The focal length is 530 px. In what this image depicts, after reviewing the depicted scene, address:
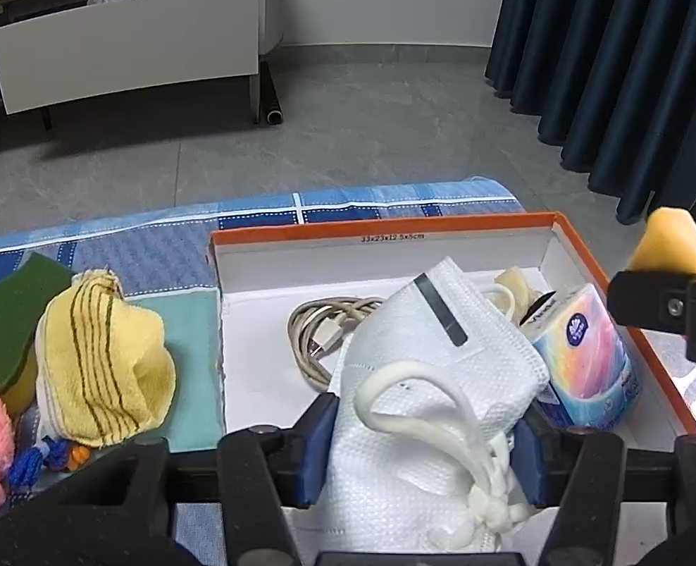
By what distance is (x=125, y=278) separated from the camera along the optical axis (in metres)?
0.34

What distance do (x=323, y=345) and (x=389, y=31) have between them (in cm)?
145.7

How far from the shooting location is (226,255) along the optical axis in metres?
0.31

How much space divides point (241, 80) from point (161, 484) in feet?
4.86

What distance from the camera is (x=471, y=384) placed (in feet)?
0.42

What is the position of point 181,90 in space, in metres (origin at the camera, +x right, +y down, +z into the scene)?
(-0.479, -0.531, 1.357)

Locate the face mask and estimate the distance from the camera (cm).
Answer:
(425, 369), 12.3 cm

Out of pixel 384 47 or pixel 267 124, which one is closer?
pixel 267 124

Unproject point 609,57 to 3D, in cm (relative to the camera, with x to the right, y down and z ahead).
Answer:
(54.7, -49.5, 96.2)

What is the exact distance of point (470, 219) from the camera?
0.32 metres

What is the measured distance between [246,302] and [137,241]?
0.359ft

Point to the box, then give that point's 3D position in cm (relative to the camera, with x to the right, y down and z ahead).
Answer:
[386, 235], at (2.3, -2.8, 31.7)

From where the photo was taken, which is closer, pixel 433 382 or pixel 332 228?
pixel 433 382

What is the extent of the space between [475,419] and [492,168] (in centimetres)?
112.7

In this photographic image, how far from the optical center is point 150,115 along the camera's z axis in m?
1.27

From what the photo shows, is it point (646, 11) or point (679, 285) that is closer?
point (679, 285)

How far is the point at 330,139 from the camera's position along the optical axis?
1220 millimetres

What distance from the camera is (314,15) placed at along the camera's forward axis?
1422 millimetres

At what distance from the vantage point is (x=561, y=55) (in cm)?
121.8
